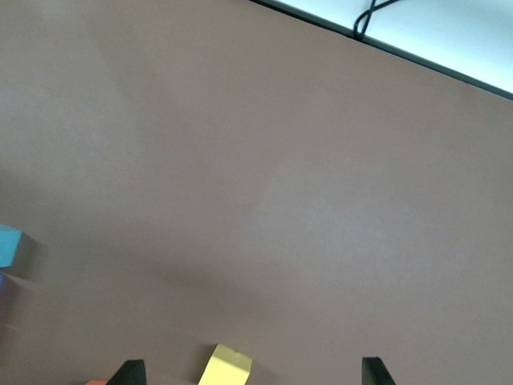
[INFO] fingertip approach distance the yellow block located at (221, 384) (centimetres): 32.6
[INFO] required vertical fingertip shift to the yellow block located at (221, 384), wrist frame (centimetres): down: 19.6
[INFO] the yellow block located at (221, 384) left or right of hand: left
